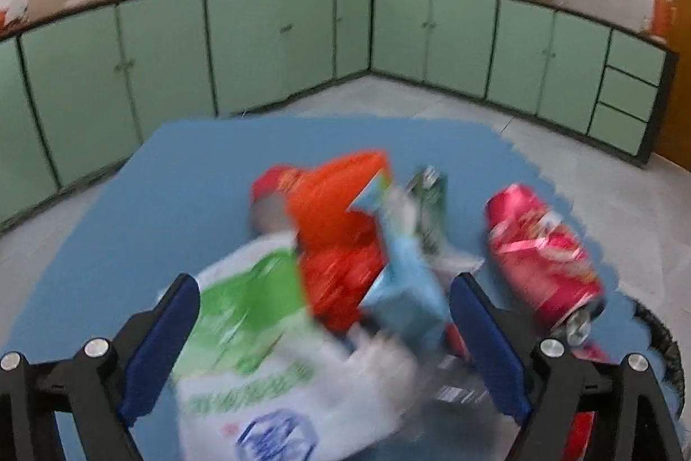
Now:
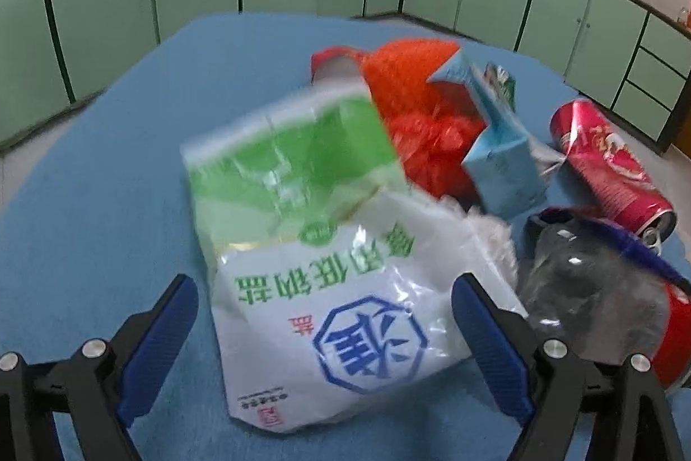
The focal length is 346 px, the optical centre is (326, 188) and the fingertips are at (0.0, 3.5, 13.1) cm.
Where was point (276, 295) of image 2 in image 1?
[216, 409]
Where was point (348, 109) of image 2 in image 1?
[271, 262]
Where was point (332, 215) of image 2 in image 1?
[257, 352]
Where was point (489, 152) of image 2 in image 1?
[381, 294]
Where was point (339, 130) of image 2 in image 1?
[264, 282]
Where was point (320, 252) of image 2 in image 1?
[247, 380]
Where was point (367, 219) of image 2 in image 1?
[281, 355]
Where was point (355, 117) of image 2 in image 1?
[276, 270]
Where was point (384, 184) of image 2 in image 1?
[291, 328]
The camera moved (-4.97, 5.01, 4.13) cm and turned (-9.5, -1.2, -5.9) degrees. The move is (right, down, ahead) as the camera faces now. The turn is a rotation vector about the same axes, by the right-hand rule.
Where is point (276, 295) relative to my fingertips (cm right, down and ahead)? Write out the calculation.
Match in image 1: (216, 409)
Lens distortion: too large to triangulate
Depth by eye: about 12.4 cm
Right of the camera: about -1.9 cm
Down from the camera: about 4.0 cm
From the fingertips = (right, down, depth) - fingertips = (-1.9, 4.0, 12.4) - (0.0, 3.5, 13.1) = (-1.9, 0.5, -0.7) cm
Between the fingers? yes
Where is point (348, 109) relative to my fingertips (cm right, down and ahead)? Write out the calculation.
Match in image 1: (271, 262)
Lens distortion: small
With the camera's turn undone = (271, 262) rotated by (9.5, 1.2, 5.9) degrees = (275, 198)
Shift in y = 198 - 109 = 89 px
Pixels from centre = 198 - 188 = 10 px
Depth = (focal length * move down - pixels from centre * move ahead) / shift = (346 * 5.01 - 10 * 4.13) / 89 = (1733.46 - 41.3) / 89 = 1692.16 / 89 = 19.0 cm
Right of the camera = (x - centre x) * depth / focal length = (348 - 326) * 19.0 / 346 = 1.2 cm
Down from the camera = (y - centre y) * depth / focal length = (109 - 188) * 19.0 / 346 = -4.3 cm
From the fingertips = (right, down, depth) - fingertips = (1.2, -4.3, 19.0) - (0.0, 3.5, 13.1) = (1.2, -7.8, 5.9) cm
Between the fingers? no
